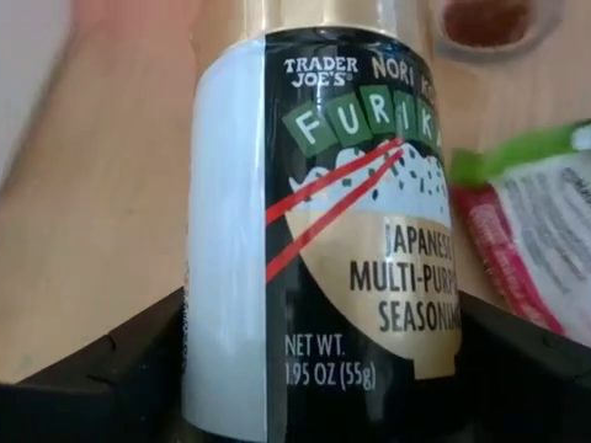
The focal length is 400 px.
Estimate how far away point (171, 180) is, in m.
0.147
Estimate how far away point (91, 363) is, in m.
0.064
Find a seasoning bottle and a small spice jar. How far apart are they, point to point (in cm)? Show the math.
Seasoning bottle: pixel (323, 320), depth ≈ 6.1 cm
Small spice jar: pixel (486, 30), depth ≈ 13.4 cm
Offset across the image ≈ 10.4 cm
Depth offset = 13.4 − 6.1 = 7.3 cm
Straight-line distance = √(offset across the image² + depth offset²) = √(10.4² + 7.3²) = 12.7 cm
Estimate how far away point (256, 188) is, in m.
0.069
